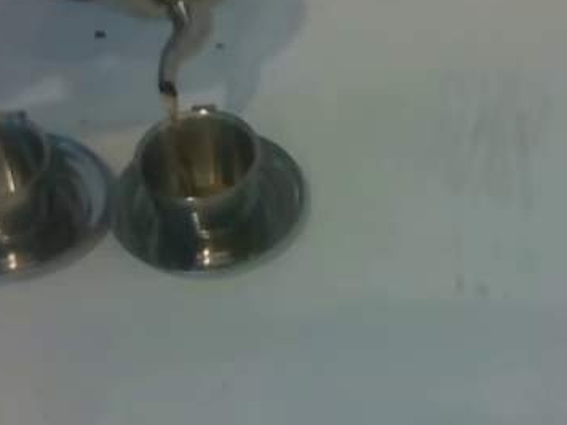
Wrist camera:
Does the surface at (x=516, y=398) lie beyond 90 centimetres of the camera?
=> no
Which is nearest the camera out of the surface at (x=63, y=409) and the surface at (x=10, y=13)? Answer in a sentence.
=> The surface at (x=63, y=409) and the surface at (x=10, y=13) differ in depth, and the closer of them is the surface at (x=63, y=409).
I need to know if the surface at (x=398, y=197) is closer than 70 centimetres to the camera.
=> yes
Could you estimate how far the surface at (x=371, y=309) is from the camera? Answer in a sentence.
=> The surface at (x=371, y=309) sits 40.4 centimetres from the camera.
